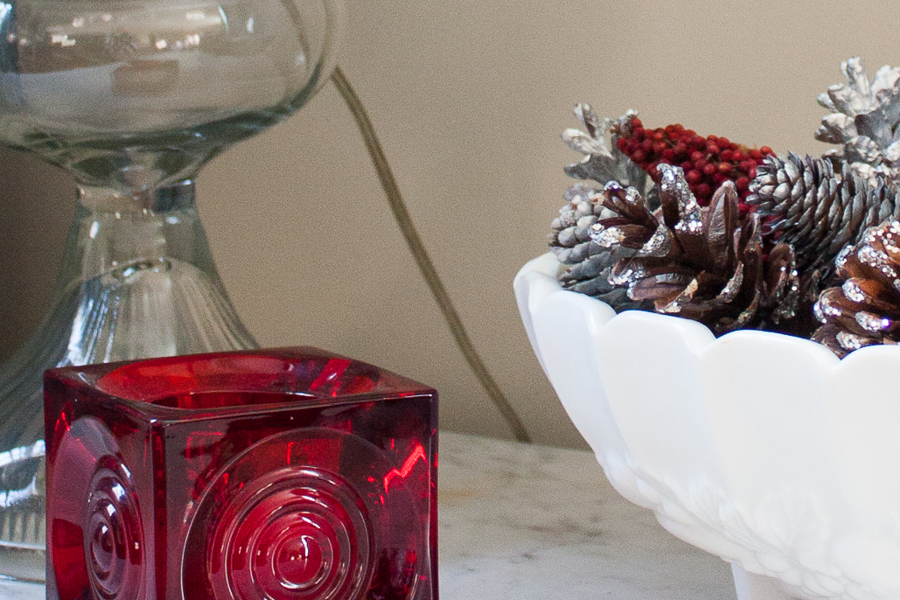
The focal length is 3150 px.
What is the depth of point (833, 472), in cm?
86.4
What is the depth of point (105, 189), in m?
1.094
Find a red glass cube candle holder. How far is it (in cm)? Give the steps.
Location: (240, 537)
Endpoints: (46, 517), (435, 557)
Apparent size = √((435 − 46)² + (557 − 517)²) = 391 px
Real size ≈ 11.3 cm
Depth = focal length × real size / apparent size = 3150 × 11.3 / 391 = 91.0 cm
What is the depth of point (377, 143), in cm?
126.5
